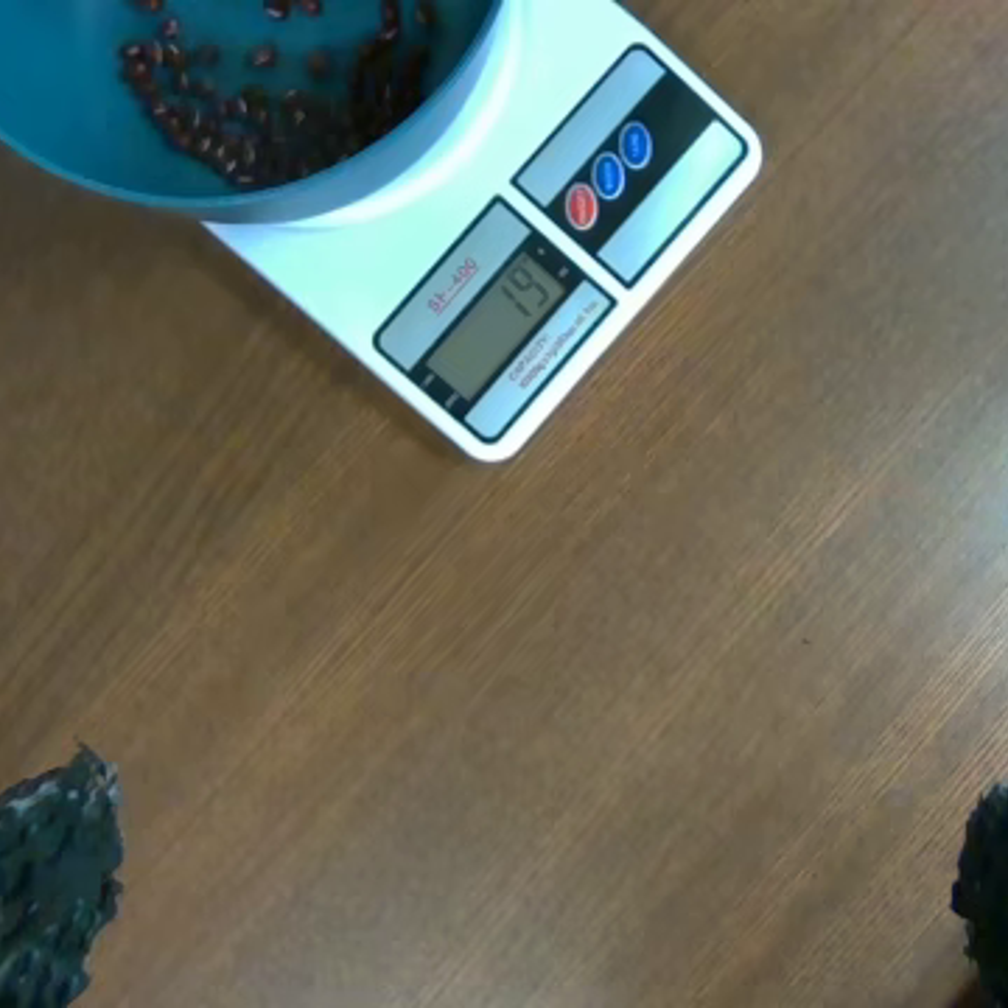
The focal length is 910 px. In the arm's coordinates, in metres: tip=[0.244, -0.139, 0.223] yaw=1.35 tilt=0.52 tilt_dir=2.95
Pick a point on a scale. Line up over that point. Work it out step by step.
Scale: at (477, 278)
Spot straight below the gripper: (565, 643)
Gap right in the image ≈ -0.032 m
Gap up in the image ≈ 0.127 m
Image right, in the arm's axes = (cos(yaw), sin(yaw)) = (cos(1.35), sin(1.35)) = (0.219, 0.976)
Image up, in the arm's axes = (-sin(yaw), cos(yaw)) = (-0.976, 0.219)
Move = gap right · image right + gap up · image up = -0.032 · (0.219, 0.976) + 0.127 · (-0.976, 0.219) = (-0.131, -0.003) m
Target = tip + move = (0.244, -0.139) + (-0.131, -0.003) = (0.113, -0.142) m
Length of the move = √((-0.131)² + (-0.003)²) = 0.131 m
Lined up already (within 0.02 m)? 0.131 ≥ 0.02, so no
